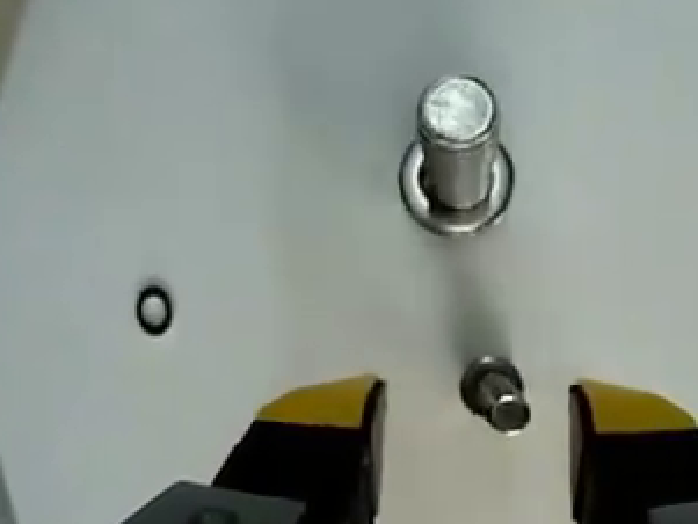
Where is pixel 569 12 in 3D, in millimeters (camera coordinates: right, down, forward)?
(87, -100, 166)

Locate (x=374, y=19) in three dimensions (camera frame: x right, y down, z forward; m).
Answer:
(0.008, -0.098, 0.183)

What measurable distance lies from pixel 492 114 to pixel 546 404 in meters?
0.100

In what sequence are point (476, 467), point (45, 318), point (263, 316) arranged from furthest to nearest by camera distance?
1. point (45, 318)
2. point (263, 316)
3. point (476, 467)

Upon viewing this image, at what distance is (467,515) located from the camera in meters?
0.150

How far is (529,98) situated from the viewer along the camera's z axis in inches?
6.49

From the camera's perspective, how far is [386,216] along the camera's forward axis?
0.170 meters

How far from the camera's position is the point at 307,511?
7.4 centimetres

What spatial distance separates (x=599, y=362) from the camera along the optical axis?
5.79 inches

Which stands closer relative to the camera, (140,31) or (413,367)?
(413,367)

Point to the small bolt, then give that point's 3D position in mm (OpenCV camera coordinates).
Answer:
[497, 393], at (42, 40, 139)

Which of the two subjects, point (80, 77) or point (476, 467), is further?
point (80, 77)

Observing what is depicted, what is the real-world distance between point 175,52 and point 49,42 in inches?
4.07

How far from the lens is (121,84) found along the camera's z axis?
208 mm

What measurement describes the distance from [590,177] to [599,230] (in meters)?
0.020

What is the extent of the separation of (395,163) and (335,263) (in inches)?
1.62

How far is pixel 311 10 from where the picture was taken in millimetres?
191

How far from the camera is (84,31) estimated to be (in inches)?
8.74
